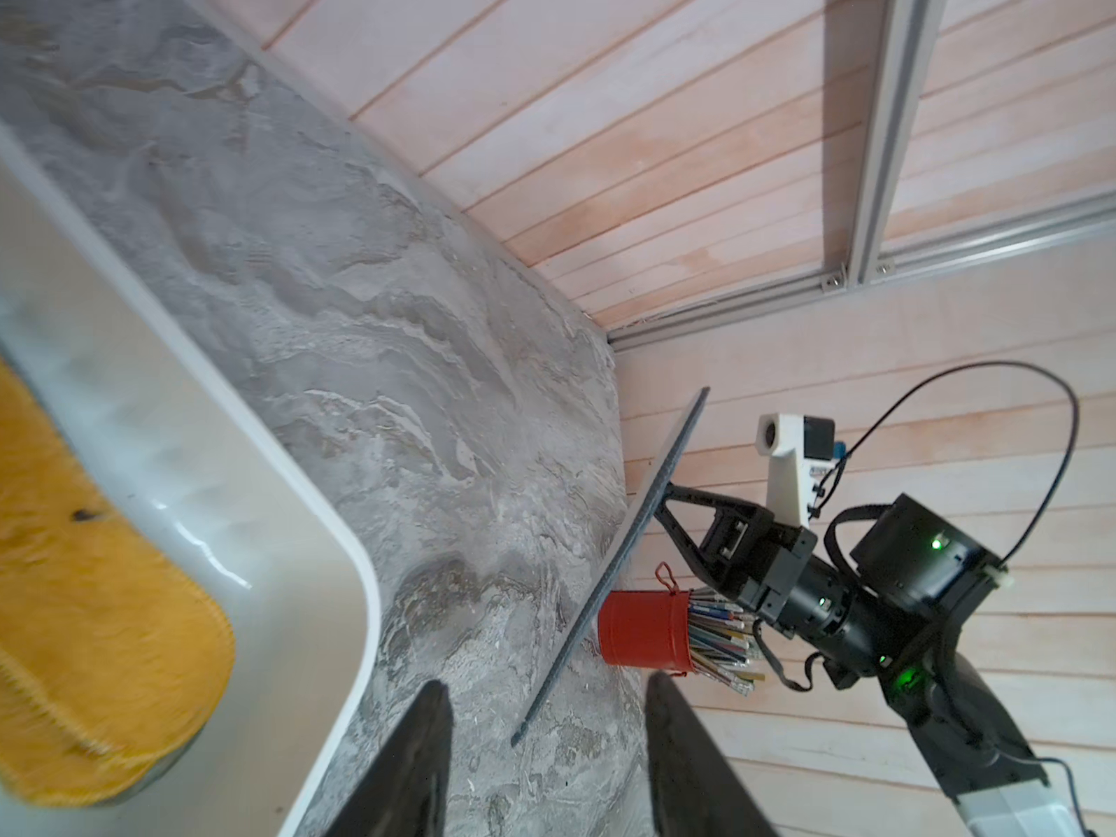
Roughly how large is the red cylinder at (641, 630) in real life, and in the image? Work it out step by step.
Real span: about 11.2 cm
Endpoints: (598, 630), (687, 631)
Span in pixels = sqrt((687 - 598)^2 + (631 - 630)^2) = 89 px
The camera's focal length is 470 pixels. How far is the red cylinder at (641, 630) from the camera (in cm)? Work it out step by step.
Depth = focal length * real span / span in pixels = 470 * 11.2 / 89 = 59.1 cm
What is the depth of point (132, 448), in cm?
20.3
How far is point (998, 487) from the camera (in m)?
0.60
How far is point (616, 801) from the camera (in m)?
0.58
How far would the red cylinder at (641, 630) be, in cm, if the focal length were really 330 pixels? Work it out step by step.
Depth = focal length * real span / span in pixels = 330 * 11.2 / 89 = 41.5 cm
